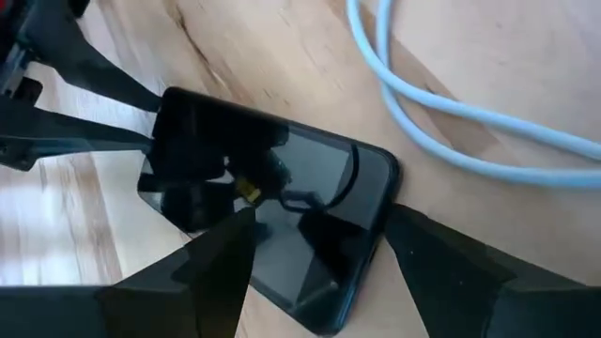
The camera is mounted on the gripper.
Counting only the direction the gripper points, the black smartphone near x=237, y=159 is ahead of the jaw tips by 3.6cm.
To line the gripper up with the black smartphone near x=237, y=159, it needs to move 3.9cm to the left.
